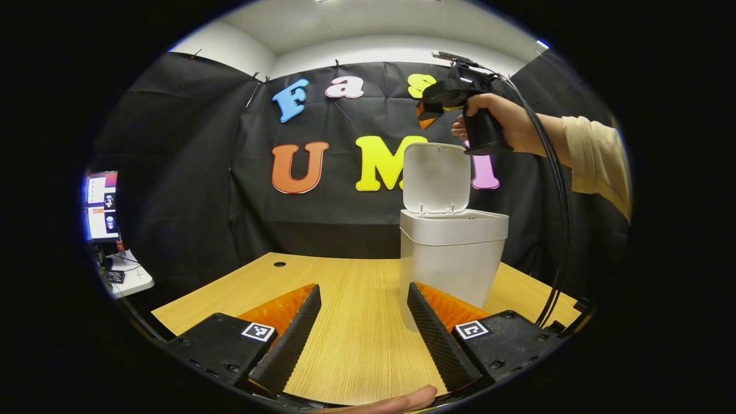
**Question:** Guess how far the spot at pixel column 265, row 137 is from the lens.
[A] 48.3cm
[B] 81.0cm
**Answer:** B

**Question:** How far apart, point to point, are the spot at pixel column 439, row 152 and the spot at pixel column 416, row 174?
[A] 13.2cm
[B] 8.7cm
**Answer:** B

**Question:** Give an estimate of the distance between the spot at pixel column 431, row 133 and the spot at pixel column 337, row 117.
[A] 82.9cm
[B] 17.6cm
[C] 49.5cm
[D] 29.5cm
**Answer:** C

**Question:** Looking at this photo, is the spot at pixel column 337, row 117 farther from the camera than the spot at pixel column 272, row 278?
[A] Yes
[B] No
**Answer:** A

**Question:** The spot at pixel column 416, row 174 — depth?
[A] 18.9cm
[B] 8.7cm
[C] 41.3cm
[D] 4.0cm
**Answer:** C

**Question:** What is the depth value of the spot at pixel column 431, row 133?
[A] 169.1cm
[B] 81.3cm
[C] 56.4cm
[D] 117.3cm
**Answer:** B

